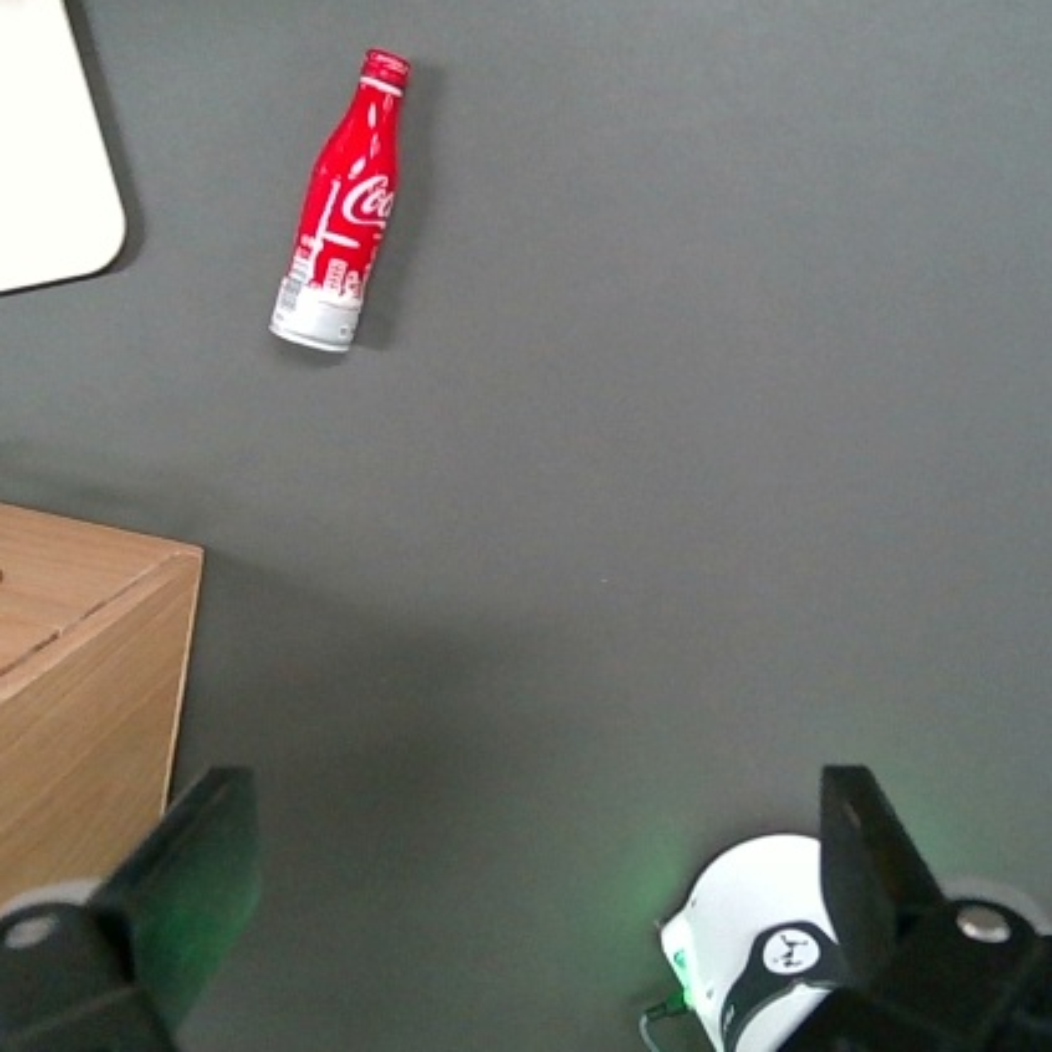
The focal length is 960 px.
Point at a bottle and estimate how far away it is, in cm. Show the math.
Location: (341, 217)
Opposite edges: (308, 344), (390, 54)
Span in pixels = sqrt((390 - 308)^2 + (344 - 54)^2) = 301 px
True span ≈ 18.6 cm
Depth = focal length * true span / span in pixels = 960 * 18.6 / 301 = 59.3 cm
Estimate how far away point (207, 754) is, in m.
0.708
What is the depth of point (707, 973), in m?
0.687
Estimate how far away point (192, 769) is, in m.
0.710
